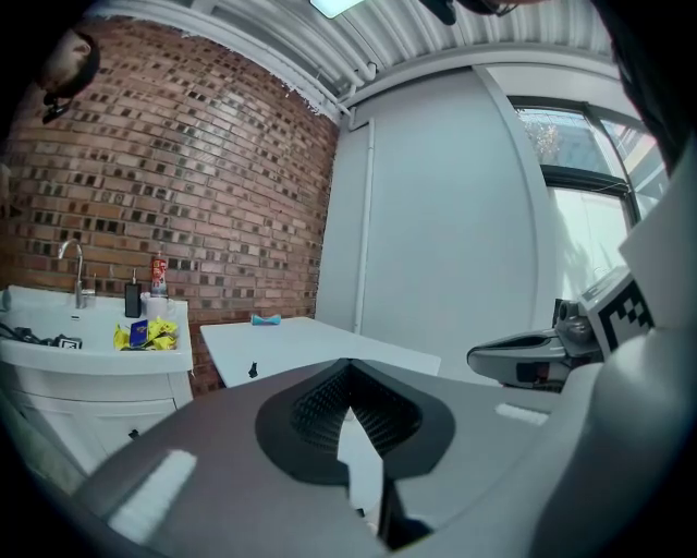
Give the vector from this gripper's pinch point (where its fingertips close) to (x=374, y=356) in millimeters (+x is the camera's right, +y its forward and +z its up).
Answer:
(87, 429, -225)

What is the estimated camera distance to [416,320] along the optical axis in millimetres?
786

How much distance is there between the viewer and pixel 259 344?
0.510 meters

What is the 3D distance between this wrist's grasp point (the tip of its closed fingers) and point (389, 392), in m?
0.048

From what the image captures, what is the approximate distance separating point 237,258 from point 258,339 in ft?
1.533

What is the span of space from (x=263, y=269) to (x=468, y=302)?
108.3cm

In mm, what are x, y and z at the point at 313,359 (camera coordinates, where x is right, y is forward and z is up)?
(-107, 480, -257)

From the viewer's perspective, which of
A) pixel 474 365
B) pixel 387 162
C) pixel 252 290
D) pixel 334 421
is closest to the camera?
pixel 334 421

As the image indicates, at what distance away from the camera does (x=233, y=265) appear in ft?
2.491

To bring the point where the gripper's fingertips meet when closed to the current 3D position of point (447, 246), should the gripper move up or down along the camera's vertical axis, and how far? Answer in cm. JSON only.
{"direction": "up", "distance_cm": 20.4}

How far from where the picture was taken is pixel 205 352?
2.113 feet

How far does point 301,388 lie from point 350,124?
1.814 meters

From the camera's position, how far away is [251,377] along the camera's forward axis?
0.324m

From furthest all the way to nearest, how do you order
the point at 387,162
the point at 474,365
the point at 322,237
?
the point at 322,237 → the point at 387,162 → the point at 474,365

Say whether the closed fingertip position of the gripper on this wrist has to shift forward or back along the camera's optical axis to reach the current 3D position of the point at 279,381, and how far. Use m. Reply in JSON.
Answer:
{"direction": "back", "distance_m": 0.041}

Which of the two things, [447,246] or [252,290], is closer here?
[447,246]

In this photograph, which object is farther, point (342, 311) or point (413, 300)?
point (342, 311)

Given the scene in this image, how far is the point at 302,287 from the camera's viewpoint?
112.2cm

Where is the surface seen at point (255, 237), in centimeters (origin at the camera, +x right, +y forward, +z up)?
(-51.5, 84.0, 22.9)

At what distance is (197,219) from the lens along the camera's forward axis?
1.944ft

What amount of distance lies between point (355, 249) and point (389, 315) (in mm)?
470

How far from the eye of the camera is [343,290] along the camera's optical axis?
1.087 m

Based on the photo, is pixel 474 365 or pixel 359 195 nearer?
pixel 474 365

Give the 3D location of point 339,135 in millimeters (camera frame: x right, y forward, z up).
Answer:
(-73, 1261, 1341)

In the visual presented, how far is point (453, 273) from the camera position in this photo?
2.283 ft

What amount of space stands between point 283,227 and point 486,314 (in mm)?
1186

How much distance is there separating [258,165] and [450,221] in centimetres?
110.2
